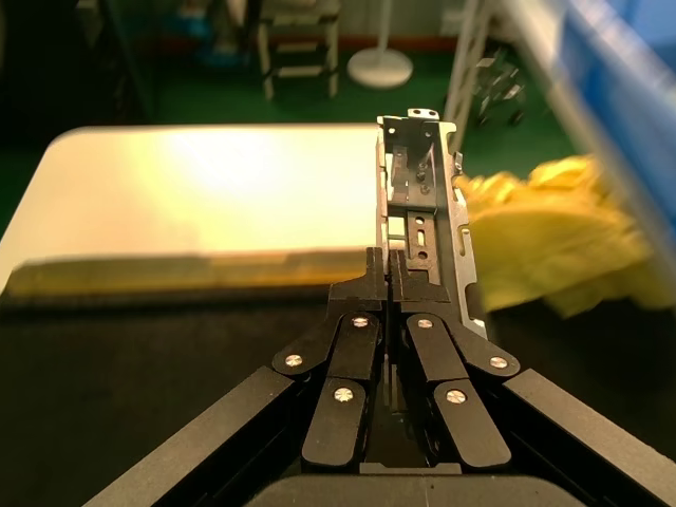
Camera distance of the spot at [615, 295]? (Unit: cm) Digits only.
56.3
How far apart are the spot at [636, 355] and the spot at [288, 135] in real space, point to point? (Unit: cm) Digits only.
56.7
Where along the depth axis is the spot at [167, 120], counting from the camera? (Unit: cm) Digits only.
229.2
What distance is there between the spot at [443, 390] and the spot at [246, 58]? (Unit: cm) Digits only.
273.6
Estimate the real-world distance between the spot at [167, 120] and the spot at [615, 295]. (Unit: cm) Digits only.
220.7
Is the spot at [636, 355] farther from the camera than the spot at [277, 40]?
no
